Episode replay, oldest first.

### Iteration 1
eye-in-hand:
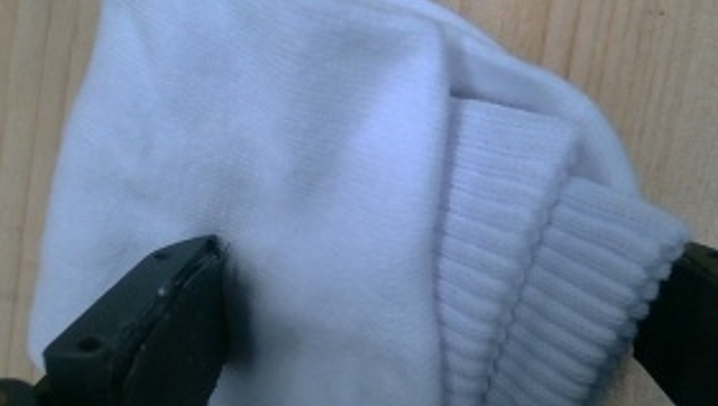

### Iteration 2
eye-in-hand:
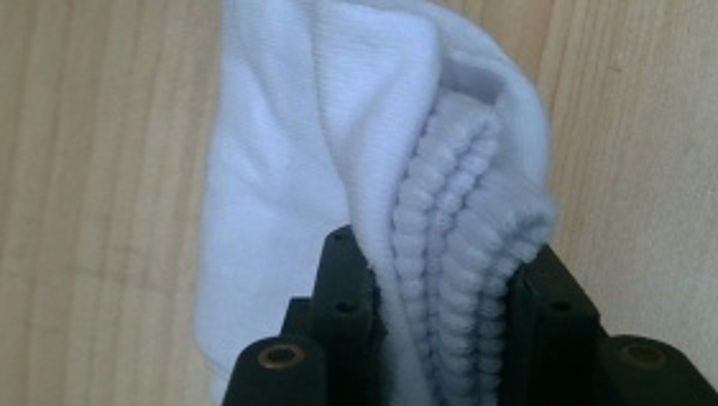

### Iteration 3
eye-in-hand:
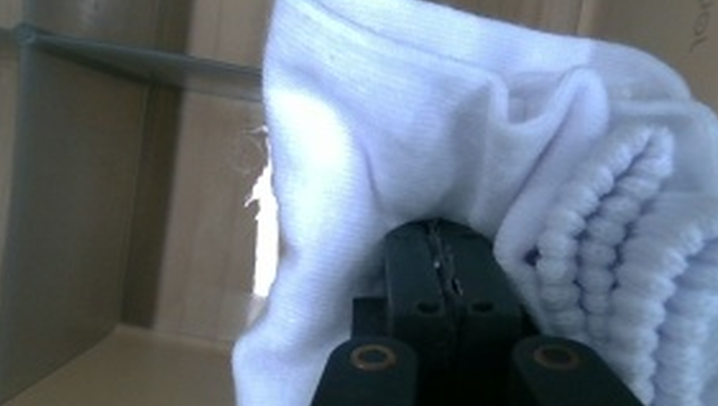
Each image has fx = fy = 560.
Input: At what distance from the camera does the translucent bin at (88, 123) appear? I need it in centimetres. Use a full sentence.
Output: The camera sees the translucent bin at (88, 123) at a depth of 12.5 centimetres.
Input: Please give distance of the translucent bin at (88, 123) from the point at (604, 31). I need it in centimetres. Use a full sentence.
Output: The point at (604, 31) lies at a distance from the translucent bin at (88, 123) of about 12.2 centimetres.
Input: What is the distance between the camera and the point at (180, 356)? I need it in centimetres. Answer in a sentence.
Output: The camera's distance to the point at (180, 356) comes out to 14.7 centimetres.
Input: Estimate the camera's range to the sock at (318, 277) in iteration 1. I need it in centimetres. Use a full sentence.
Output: From where the picture was taken, the sock at (318, 277) in iteration 1 is about 9.0 centimetres away.
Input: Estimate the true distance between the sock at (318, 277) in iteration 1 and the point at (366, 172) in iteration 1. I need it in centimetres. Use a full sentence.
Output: Measured point to point, the sock at (318, 277) in iteration 1 and the point at (366, 172) in iteration 1 are 1.9 centimetres apart.
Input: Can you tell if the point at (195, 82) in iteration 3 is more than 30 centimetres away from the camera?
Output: no
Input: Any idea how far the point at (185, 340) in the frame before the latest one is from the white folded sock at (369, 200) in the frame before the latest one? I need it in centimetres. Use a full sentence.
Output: The distance from the point at (185, 340) in the frame before the latest one to the white folded sock at (369, 200) in the frame before the latest one is 8.9 centimetres.
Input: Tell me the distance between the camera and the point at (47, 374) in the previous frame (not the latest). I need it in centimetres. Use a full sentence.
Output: From where the picture was taken, the point at (47, 374) in the previous frame (not the latest) is about 15.6 centimetres away.
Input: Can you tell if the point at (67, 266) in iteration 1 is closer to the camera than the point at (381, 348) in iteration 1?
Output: no
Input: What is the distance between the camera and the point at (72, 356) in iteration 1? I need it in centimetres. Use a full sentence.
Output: The point at (72, 356) in iteration 1 appears at a camera distance of 6.0 centimetres.
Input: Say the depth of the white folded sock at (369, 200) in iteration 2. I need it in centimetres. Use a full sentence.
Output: The distance from the camera to the white folded sock at (369, 200) in iteration 2 is 9.0 centimetres.
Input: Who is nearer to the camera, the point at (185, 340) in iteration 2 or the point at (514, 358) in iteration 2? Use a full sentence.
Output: Measured from the camera, the closer of the point at (185, 340) in iteration 2 and the point at (514, 358) in iteration 2 is the point at (514, 358) in iteration 2.
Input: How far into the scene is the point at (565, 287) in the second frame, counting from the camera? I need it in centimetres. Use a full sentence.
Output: The distance between the lens and the point at (565, 287) in the second frame is 7.9 centimetres.
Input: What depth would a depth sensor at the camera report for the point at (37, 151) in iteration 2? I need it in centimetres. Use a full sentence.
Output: The point at (37, 151) in iteration 2 appears at a camera distance of 15.7 centimetres.
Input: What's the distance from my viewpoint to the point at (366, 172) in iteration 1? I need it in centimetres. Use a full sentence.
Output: The distance from the camera to the point at (366, 172) in iteration 1 is 8.9 centimetres.
